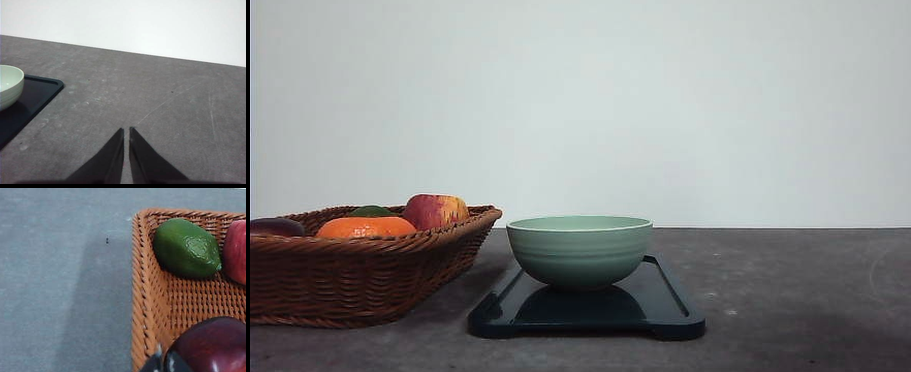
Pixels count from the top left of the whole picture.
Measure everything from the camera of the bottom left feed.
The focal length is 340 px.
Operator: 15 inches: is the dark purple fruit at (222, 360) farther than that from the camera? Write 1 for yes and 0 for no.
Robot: 0
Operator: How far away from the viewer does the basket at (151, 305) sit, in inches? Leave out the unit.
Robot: 10
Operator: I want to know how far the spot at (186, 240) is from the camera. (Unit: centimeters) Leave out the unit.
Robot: 35
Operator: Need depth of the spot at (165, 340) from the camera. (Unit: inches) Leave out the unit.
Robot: 10
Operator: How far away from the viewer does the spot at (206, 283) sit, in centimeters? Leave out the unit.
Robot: 37
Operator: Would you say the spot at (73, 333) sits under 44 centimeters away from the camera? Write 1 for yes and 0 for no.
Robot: 1
